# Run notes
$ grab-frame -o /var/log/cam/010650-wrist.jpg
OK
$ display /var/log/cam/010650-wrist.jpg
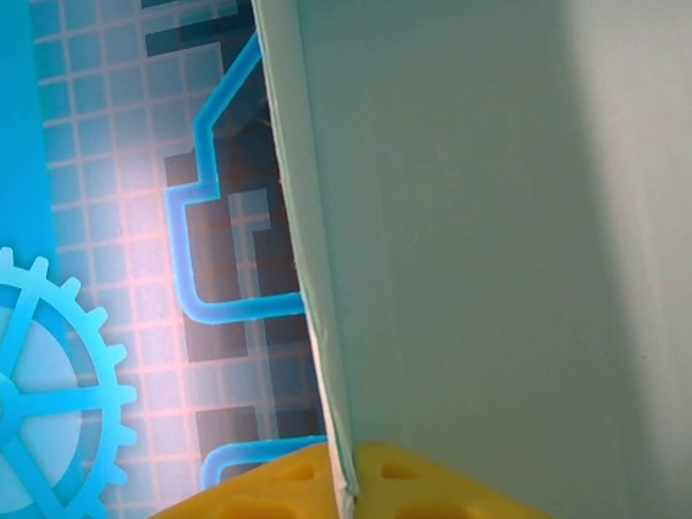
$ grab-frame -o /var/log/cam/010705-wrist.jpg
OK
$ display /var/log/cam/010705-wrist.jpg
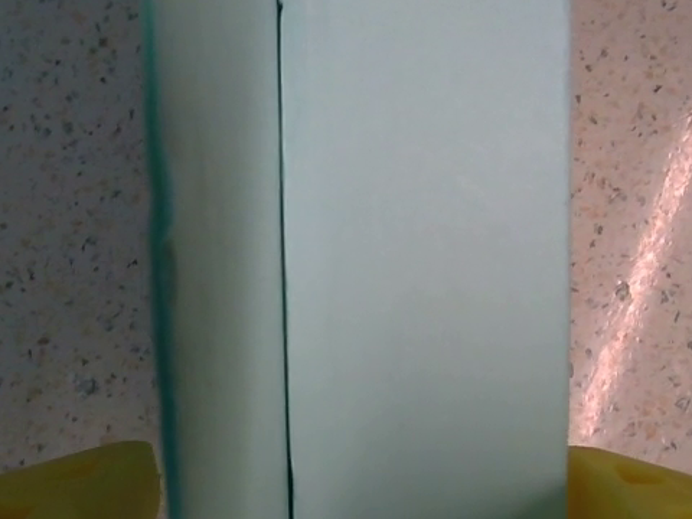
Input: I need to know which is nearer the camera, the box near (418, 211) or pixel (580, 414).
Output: box near (418, 211)
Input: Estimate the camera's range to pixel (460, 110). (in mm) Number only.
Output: 71
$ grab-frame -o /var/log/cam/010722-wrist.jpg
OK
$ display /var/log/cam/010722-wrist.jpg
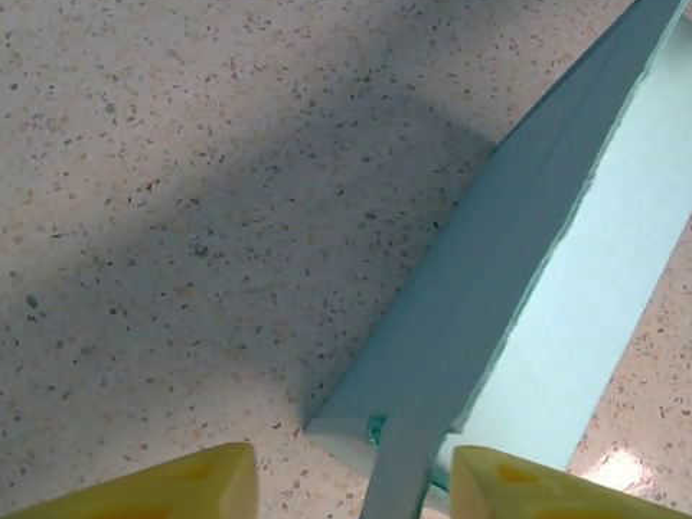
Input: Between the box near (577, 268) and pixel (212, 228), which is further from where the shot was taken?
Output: pixel (212, 228)
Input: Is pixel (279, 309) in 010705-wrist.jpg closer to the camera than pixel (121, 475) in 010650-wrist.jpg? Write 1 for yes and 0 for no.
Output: 1
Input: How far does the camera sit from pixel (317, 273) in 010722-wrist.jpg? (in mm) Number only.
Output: 230
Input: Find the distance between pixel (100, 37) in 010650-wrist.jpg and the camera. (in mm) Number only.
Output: 491
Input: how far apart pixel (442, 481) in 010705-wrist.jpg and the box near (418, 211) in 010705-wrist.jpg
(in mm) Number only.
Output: 36
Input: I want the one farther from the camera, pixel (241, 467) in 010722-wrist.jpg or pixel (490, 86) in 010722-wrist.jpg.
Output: pixel (490, 86) in 010722-wrist.jpg
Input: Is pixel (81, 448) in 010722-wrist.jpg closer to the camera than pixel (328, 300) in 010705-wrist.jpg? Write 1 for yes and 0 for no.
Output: 0
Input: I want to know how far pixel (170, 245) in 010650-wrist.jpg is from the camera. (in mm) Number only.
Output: 476
